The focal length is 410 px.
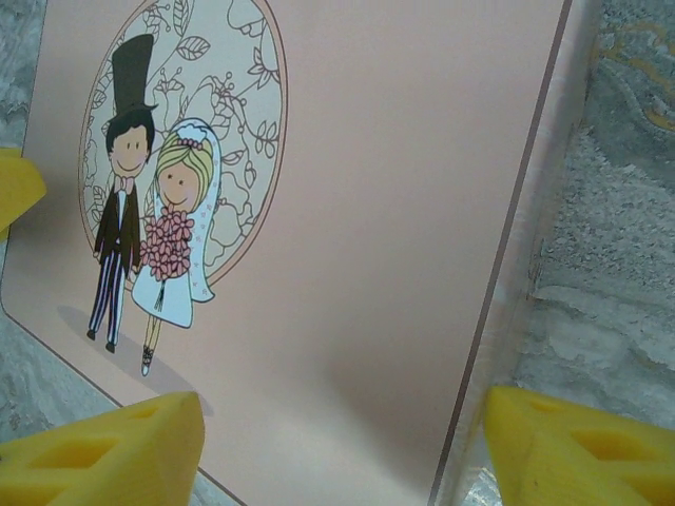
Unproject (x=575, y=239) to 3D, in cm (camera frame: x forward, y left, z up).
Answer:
(15.2, -8.8, 0.5)

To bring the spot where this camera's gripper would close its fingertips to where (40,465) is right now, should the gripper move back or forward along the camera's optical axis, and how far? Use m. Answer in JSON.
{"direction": "back", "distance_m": 0.028}

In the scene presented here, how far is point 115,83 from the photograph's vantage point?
0.541 feet

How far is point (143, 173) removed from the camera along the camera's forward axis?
152mm

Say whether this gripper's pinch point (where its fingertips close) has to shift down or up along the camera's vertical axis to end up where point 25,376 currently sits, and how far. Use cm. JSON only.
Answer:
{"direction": "down", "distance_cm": 8.0}

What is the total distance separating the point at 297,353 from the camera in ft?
0.362

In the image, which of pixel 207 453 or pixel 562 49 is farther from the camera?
pixel 207 453

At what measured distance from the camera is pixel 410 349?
9.3cm

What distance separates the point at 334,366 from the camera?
104 mm

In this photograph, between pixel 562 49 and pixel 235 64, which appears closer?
pixel 562 49

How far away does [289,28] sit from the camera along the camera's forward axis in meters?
0.117

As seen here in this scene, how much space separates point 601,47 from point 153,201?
6.85 inches

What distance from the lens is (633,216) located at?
0.470 ft

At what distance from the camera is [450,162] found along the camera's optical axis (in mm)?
91

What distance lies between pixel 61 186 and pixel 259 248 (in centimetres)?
12.6

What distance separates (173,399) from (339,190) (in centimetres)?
6.2

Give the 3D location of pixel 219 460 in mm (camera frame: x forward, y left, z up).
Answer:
(124, 36, -63)

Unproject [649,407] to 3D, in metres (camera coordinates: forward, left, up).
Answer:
(0.138, -0.105, -0.052)

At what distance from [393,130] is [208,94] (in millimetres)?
71

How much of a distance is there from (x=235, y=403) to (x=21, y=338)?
381 millimetres

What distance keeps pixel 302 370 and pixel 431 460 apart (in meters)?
0.039

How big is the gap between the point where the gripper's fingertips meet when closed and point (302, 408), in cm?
2.0

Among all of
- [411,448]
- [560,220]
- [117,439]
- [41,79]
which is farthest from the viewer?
[41,79]

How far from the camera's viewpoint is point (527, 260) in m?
0.092

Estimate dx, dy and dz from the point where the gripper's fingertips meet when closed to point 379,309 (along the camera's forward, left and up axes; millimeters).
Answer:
(5, -9, 22)

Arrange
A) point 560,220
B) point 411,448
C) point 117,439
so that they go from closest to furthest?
point 117,439 → point 411,448 → point 560,220

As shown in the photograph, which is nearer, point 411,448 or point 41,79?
point 411,448
